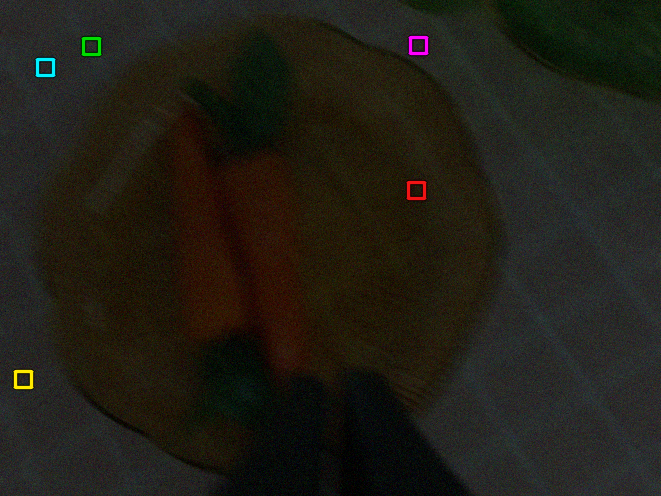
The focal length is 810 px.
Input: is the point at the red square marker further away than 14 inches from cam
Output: yes
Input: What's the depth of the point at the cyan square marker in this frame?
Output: 20.5 inches
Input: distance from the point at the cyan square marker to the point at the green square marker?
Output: 1.3 inches
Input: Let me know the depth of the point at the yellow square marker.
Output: 18.7 inches
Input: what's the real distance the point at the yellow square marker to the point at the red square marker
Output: 9.9 inches
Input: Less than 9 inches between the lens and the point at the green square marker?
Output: no
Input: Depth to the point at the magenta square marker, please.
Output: 19.2 inches
